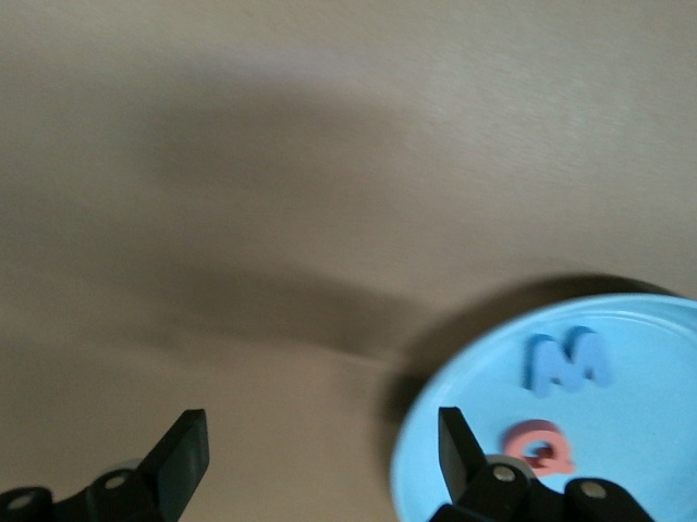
Would pulling the blue M-shaped uppercase letter to the right bring it closer to the centre of the photo? Answer: No.
If the gripper shifted slightly left, as seen from its camera, would its distance to the blue M-shaped uppercase letter become larger or smaller? Answer: Larger.
